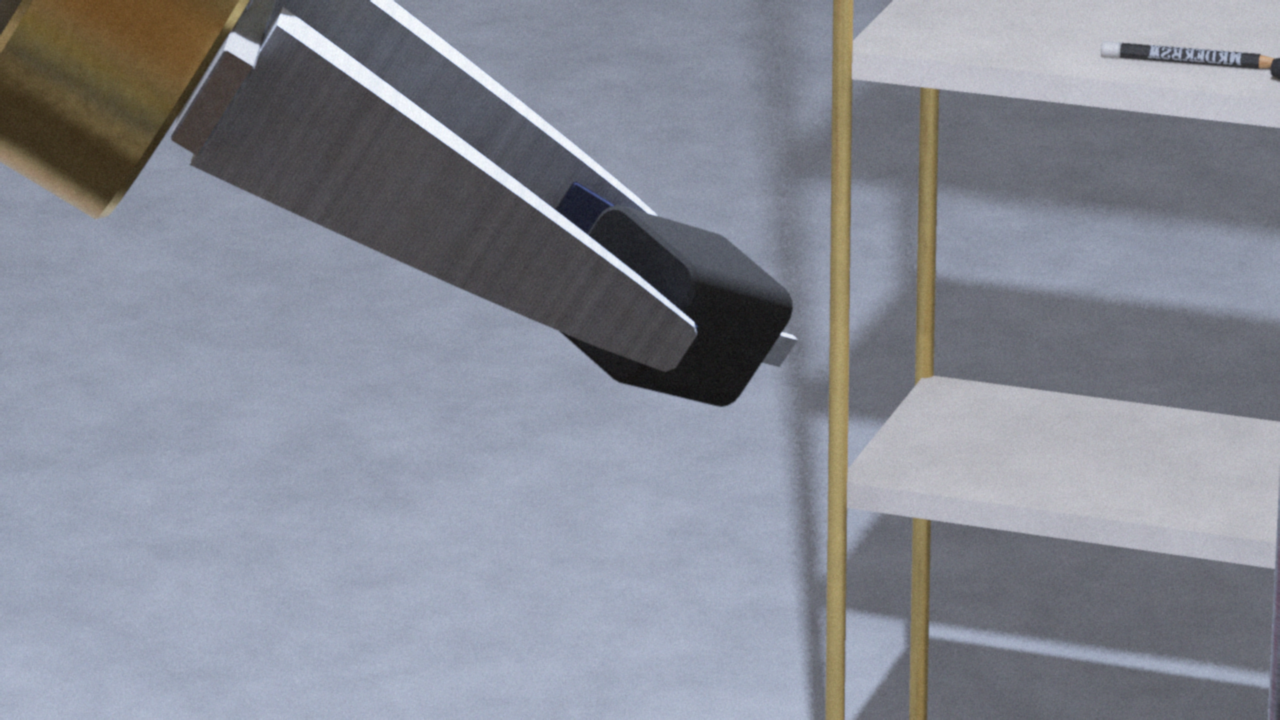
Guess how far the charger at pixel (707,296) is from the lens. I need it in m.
That's 0.91 metres.
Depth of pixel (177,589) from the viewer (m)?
Pixel (177,589) sits about 3.26 metres away.
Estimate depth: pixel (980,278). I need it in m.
I'd say 3.75 metres.
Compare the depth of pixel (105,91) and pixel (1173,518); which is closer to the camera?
The closer one is pixel (105,91).
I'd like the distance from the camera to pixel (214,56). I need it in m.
0.88 metres or so.
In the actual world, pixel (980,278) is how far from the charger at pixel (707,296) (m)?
Estimated: 2.86 metres.
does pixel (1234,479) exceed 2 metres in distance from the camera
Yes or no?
yes
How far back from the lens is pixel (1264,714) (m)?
Estimated at 3.08 metres.
